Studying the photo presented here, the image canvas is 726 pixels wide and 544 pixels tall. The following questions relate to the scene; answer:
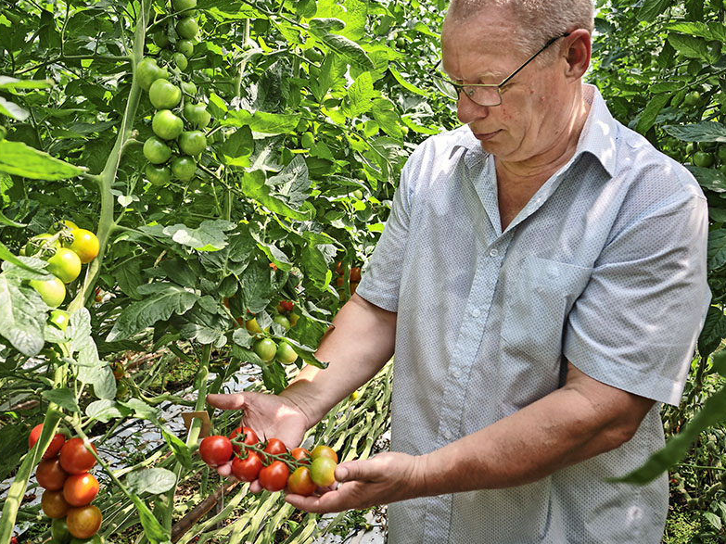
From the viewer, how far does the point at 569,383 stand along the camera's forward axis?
3.77 feet

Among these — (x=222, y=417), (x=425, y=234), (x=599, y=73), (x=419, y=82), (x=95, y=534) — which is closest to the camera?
(x=95, y=534)

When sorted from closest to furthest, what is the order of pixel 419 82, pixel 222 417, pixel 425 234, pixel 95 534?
pixel 95 534 < pixel 425 234 < pixel 222 417 < pixel 419 82

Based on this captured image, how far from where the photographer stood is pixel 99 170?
40.8 inches

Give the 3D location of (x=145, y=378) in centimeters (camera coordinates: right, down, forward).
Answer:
(-77, 38, 240)

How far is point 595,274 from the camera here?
3.81 feet

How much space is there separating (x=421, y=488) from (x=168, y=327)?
1.58 ft

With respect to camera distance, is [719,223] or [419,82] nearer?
[719,223]

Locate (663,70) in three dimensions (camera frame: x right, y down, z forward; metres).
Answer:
(0.72, -0.49, 1.71)

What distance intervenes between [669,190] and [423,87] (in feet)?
3.56

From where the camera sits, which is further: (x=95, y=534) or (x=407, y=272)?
(x=407, y=272)

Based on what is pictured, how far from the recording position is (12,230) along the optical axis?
1089mm

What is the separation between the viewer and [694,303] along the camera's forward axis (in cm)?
113

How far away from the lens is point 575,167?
4.04 feet

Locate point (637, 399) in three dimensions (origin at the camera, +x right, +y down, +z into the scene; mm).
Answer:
(431, 201, 1133)

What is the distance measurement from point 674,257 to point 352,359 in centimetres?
62

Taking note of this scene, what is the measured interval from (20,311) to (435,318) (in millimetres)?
859

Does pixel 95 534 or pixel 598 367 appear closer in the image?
pixel 95 534

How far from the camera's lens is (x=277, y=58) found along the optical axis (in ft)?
3.63

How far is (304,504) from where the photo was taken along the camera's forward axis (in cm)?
111

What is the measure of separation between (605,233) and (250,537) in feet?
3.87

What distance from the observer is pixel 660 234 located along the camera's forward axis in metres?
1.11

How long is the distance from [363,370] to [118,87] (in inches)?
28.3
